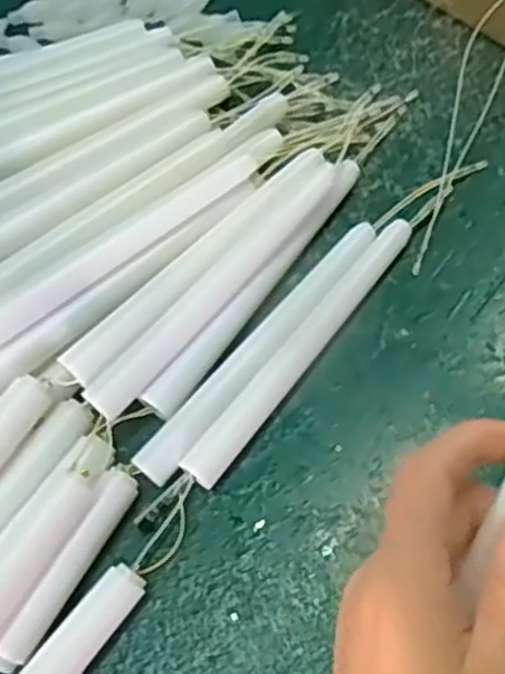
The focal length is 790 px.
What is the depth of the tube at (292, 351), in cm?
35.0
